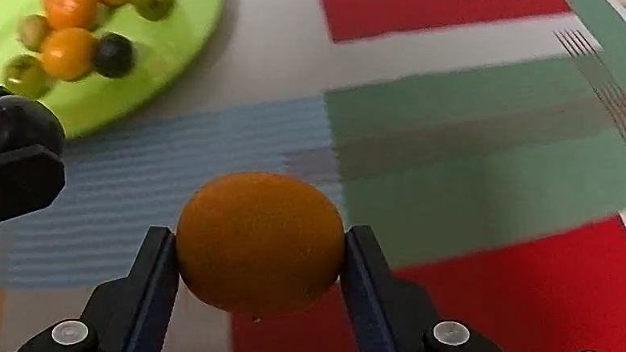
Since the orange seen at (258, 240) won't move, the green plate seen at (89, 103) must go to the right in the image to meet it.
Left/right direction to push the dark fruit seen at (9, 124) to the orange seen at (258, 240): right.
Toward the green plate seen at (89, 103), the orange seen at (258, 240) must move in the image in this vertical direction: up.
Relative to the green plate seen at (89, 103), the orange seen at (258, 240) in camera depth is closer.
